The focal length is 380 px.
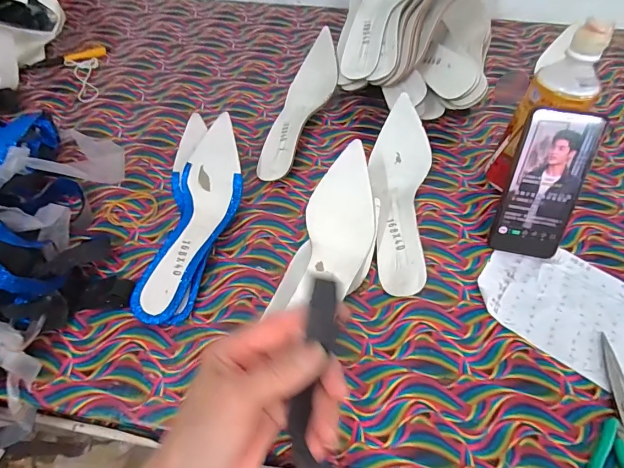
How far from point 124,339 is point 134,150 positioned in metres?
0.28

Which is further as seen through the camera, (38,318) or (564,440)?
(38,318)

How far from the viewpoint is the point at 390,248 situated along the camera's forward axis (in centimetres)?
45.2

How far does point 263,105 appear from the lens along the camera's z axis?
2.004 ft

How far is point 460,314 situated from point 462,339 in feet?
0.09

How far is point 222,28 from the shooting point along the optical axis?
73.2 cm

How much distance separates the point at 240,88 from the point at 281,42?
145 millimetres

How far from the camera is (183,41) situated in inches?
28.15

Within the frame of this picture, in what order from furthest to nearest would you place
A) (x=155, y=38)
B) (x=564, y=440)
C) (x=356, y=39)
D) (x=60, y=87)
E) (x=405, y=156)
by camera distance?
(x=155, y=38)
(x=60, y=87)
(x=356, y=39)
(x=405, y=156)
(x=564, y=440)

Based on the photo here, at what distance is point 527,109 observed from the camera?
424 mm

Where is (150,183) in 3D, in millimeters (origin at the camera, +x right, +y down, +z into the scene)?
(-223, -69, 527)

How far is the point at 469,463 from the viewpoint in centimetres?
35.0

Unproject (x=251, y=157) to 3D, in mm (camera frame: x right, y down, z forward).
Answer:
(-87, -110, 550)

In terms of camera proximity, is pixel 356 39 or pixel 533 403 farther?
pixel 356 39

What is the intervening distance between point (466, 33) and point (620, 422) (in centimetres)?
55.2

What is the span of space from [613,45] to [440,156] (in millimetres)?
442

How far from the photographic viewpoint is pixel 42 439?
666 mm

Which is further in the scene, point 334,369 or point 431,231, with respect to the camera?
point 431,231

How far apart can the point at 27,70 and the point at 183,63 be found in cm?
27.3

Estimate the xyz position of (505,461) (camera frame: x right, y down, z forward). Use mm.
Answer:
(177, 207, 350)

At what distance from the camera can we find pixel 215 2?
2.590 feet

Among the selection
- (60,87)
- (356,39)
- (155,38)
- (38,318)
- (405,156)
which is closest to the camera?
(38,318)

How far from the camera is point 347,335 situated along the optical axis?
0.41 meters
